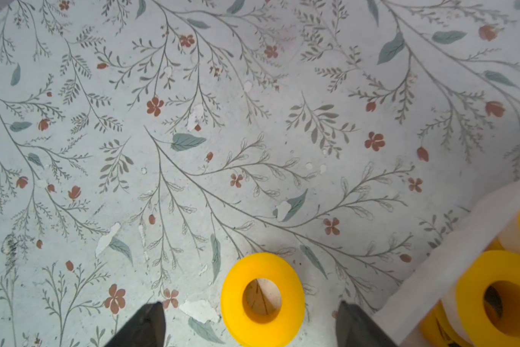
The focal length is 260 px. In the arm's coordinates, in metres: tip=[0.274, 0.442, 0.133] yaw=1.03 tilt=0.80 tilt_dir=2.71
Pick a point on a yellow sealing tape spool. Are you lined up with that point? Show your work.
Yellow sealing tape spool: at (263, 332)
Spot straight below the gripper: (265, 294)
Offset right in the image ~ 0.000 m
Offset up in the image ~ -0.021 m
Image right, in the arm's axes = (cos(yaw), sin(yaw)) = (cos(1.03), sin(1.03)) = (0.515, 0.857)
Image up, in the arm's axes = (-sin(yaw), cos(yaw)) = (-0.857, 0.515)
Move = offset right * image right + offset up * image up = 0.000 * (0.515, 0.857) + (-0.021) * (-0.857, 0.515) = (0.018, -0.011) m
Target = tip + move = (0.274, 0.442) + (0.018, -0.011) = (0.292, 0.431) m
Distance to move = sqrt(0.018**2 + (-0.011)**2) = 0.021 m
Lined up (within 0.02 m)? 0.021 >= 0.02, so no
